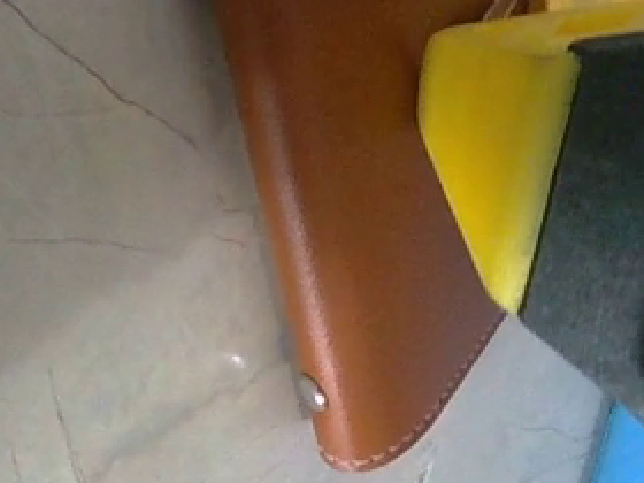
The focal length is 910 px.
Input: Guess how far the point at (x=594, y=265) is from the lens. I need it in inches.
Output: The camera is 4.2 inches from the point at (x=594, y=265).
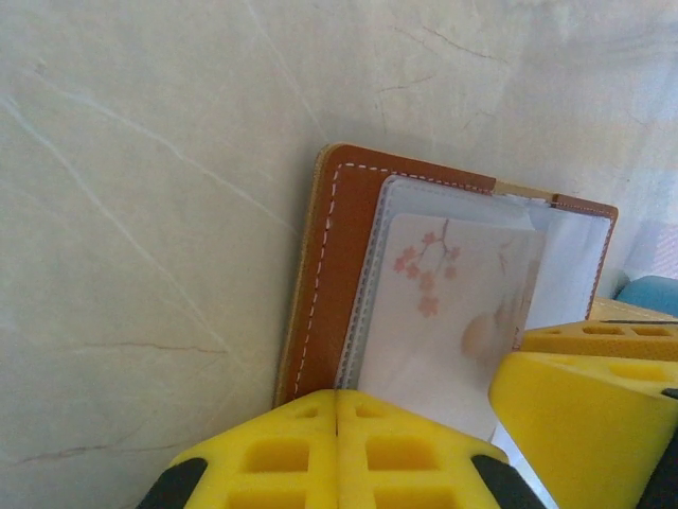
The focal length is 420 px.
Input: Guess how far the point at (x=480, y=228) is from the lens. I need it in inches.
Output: The camera is 4.2 inches from the point at (x=480, y=228).
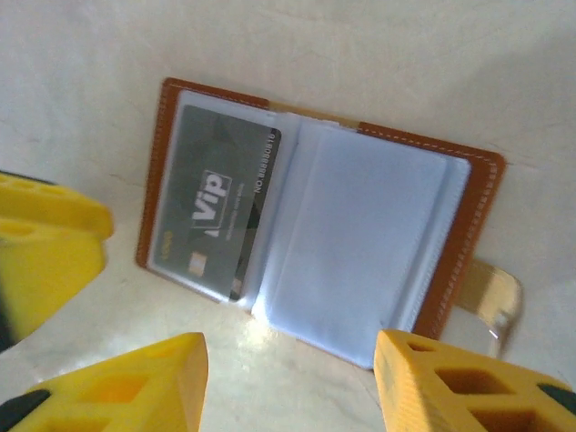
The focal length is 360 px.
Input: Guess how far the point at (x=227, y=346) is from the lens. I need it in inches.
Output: The camera is 7.6 inches from the point at (x=227, y=346).
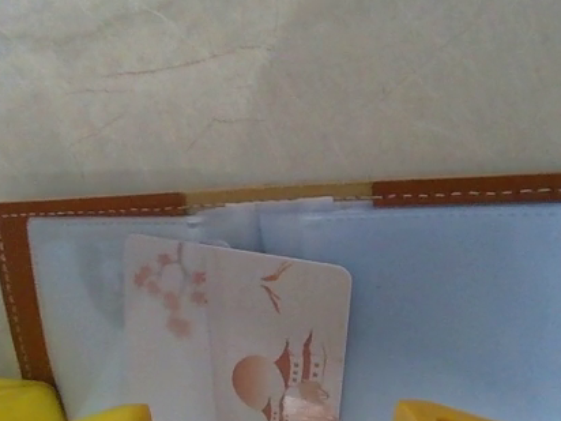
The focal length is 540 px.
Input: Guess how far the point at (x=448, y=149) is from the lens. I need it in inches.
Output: The camera is 4.3 inches from the point at (x=448, y=149).
